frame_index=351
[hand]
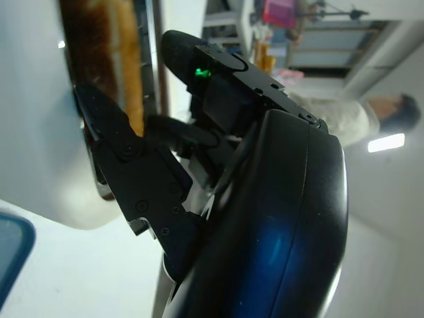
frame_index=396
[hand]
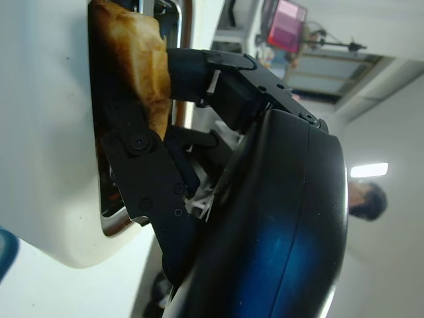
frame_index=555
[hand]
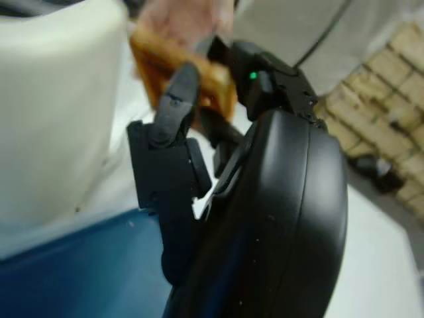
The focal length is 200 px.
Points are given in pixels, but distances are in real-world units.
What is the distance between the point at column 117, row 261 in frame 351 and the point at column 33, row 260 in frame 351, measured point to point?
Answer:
0.175 metres
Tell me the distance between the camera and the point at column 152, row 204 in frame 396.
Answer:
0.072 metres
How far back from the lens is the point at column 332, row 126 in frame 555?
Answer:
2.587 metres
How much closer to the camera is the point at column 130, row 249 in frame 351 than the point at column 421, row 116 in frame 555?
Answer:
1.810 metres
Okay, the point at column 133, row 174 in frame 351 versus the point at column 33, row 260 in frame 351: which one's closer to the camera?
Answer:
the point at column 133, row 174 in frame 351
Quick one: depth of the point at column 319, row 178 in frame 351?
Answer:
0.063 metres
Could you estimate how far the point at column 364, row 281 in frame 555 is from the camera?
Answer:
0.313 metres
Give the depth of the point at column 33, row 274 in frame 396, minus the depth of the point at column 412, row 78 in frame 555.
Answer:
-1.904 metres
